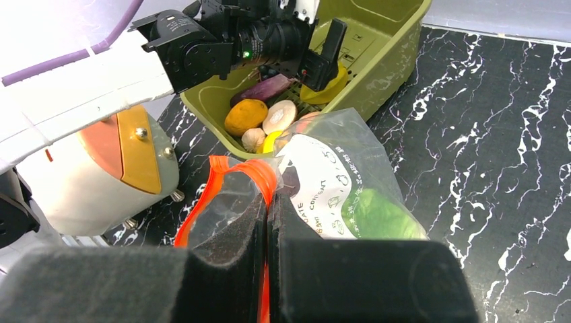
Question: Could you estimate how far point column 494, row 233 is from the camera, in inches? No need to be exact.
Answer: Approx. 16 inches

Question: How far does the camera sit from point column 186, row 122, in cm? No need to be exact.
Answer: Approx. 70 centimetres

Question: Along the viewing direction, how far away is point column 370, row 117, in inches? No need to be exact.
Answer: Approx. 20 inches

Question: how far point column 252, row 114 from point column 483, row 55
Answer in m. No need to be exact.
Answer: Approx. 0.42 metres

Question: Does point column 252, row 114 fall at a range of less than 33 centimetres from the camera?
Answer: No

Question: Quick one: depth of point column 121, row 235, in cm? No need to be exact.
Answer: Approx. 63 centimetres

